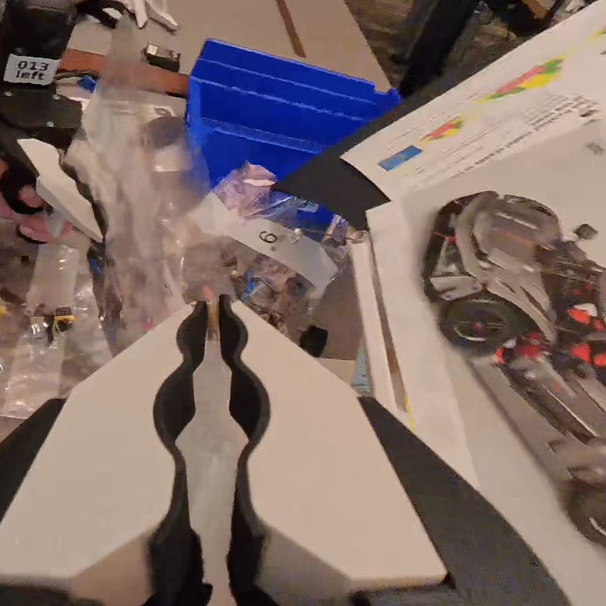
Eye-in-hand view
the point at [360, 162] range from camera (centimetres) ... 47.1
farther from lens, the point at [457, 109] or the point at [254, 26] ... point at [254, 26]
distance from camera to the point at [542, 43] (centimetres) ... 49.2
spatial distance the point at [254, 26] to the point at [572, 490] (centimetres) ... 92.4
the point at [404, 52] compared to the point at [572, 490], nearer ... point at [572, 490]
